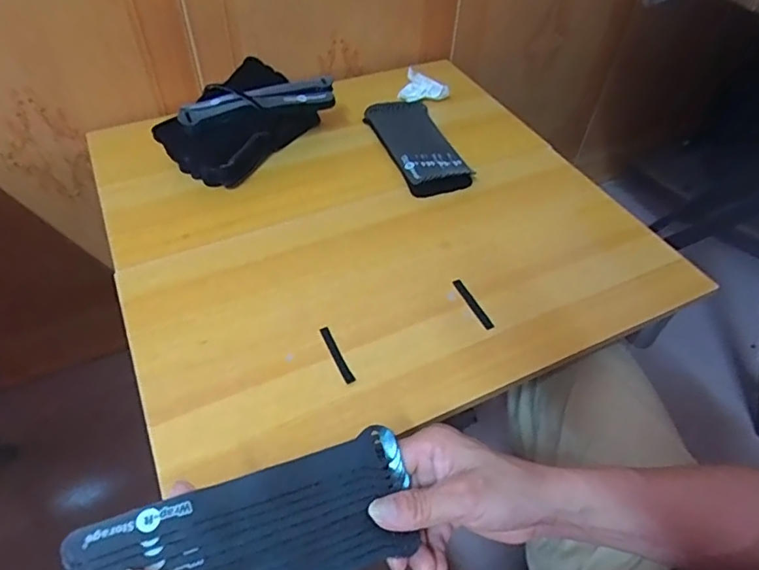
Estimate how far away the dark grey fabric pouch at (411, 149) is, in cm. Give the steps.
Edges: (387, 102), (448, 192)
Actual span ≈ 15.2 cm
Span in pixels = √((448 − 387)² + (192 − 102)²) = 109 px
Focal length ≈ 520 px
Depth = focal length × actual span / span in pixels = 520 × 15.2 / 109 = 72.5 cm
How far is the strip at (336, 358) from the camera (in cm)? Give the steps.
Edges: (322, 328), (351, 383)
Actual span ≈ 6.1 cm
Span in pixels = √((351 − 322)² + (383 − 328)²) = 62 px
Depth = focal length × actual span / span in pixels = 520 × 6.1 / 62 = 51.2 cm
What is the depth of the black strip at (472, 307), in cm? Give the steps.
Edges: (454, 280), (491, 329)
Actual span ≈ 6.5 cm
Span in pixels = √((491 − 454)² + (329 − 280)²) = 61 px
Depth = focal length × actual span / span in pixels = 520 × 6.5 / 61 = 55.4 cm
